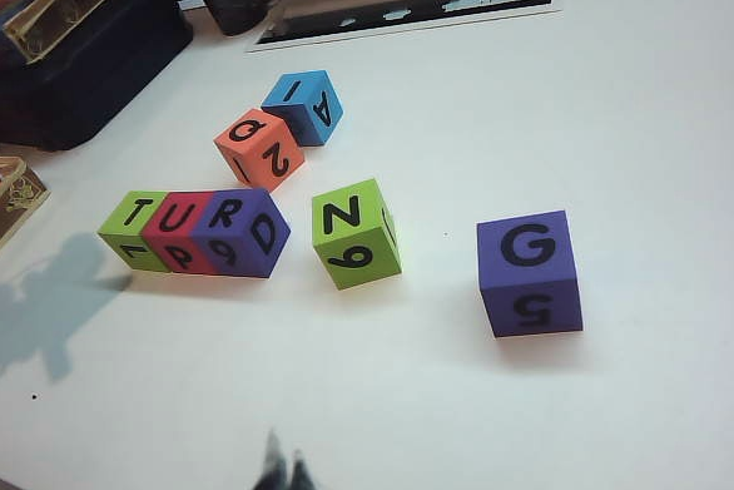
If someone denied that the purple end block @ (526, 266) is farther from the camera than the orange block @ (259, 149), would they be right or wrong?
right
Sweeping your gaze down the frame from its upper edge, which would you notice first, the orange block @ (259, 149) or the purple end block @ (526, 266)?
the orange block
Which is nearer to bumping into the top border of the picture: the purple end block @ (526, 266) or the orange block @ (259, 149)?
the orange block
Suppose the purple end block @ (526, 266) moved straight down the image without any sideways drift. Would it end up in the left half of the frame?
no
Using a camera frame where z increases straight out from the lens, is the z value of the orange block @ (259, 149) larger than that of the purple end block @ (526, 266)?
yes
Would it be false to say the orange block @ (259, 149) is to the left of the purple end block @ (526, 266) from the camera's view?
no
